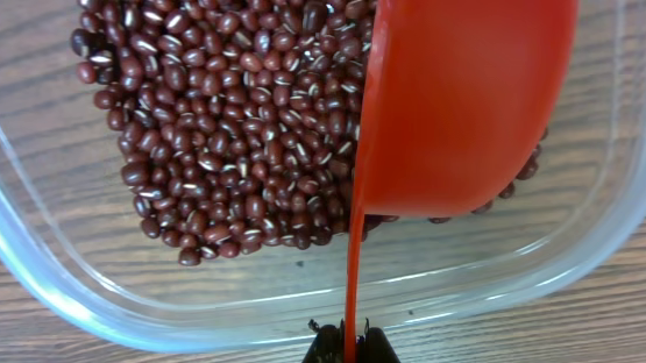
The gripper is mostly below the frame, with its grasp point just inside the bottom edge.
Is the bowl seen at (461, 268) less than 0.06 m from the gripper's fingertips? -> No
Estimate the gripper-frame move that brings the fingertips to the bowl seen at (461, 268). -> 0.046 m to the right, 0.027 m down, 0.077 m forward
